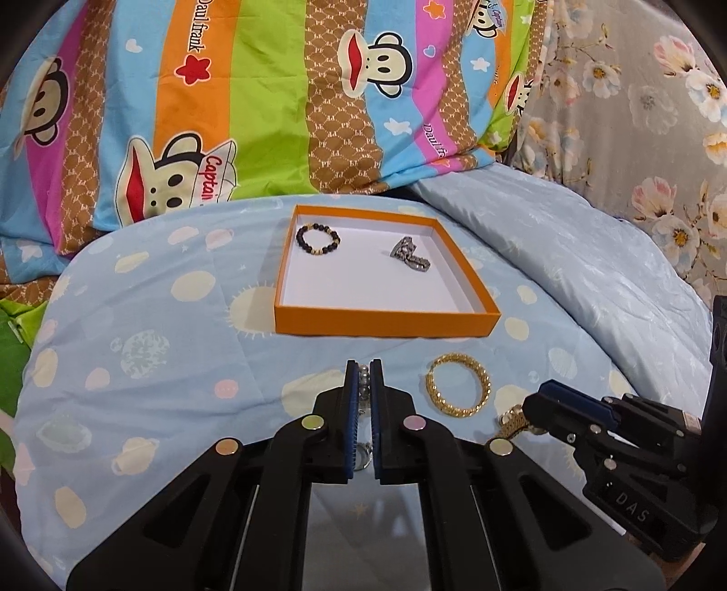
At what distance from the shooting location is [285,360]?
8.21 inches

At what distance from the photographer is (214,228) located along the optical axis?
1.072 feet

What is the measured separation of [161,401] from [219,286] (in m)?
0.134

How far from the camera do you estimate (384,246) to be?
0.367 meters

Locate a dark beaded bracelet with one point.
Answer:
[317, 240]

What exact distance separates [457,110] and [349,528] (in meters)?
0.874

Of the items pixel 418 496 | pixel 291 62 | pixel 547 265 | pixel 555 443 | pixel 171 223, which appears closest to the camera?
pixel 418 496

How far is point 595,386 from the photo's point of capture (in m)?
0.227

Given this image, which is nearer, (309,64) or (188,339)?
(188,339)

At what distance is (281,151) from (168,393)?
42.1 cm

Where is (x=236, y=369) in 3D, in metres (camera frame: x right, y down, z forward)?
(-0.097, 0.057, 0.193)

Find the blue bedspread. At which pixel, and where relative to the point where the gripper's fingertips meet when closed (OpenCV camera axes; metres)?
(150, 364), offset (-0.173, 0.022, 0.043)

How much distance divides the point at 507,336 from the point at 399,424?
0.784 feet

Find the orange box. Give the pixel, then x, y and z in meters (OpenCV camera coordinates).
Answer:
(386,322), at (0.020, 0.022, 0.229)

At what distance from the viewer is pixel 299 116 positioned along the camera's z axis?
42.7cm

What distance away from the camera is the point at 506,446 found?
62 millimetres

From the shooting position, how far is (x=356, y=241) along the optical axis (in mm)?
364

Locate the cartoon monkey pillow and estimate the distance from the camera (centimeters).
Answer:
(255, 100), 37.4 centimeters

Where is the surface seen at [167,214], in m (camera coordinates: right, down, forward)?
(-0.297, -0.123, 0.336)

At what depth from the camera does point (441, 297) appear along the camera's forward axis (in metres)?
0.304

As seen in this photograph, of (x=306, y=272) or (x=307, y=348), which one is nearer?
(x=307, y=348)
